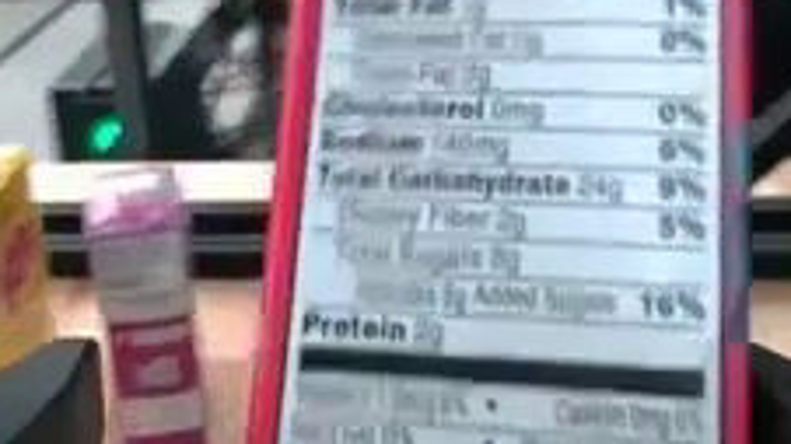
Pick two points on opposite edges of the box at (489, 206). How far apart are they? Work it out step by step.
Physical size ≈ 4.0 cm
Edges: (274, 206), (743, 206)
Size in pixels = 743 - 274 = 469 px
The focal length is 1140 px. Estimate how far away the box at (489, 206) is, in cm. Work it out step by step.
Depth = focal length · physical size / size in pixels = 1140 · 4.0 / 469 = 9.7 cm
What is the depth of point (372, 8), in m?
0.106
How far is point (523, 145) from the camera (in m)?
0.099
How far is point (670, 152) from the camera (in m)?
0.096
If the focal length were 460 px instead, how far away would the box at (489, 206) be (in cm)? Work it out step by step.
Depth = focal length · physical size / size in pixels = 460 · 4.0 / 469 = 3.9 cm
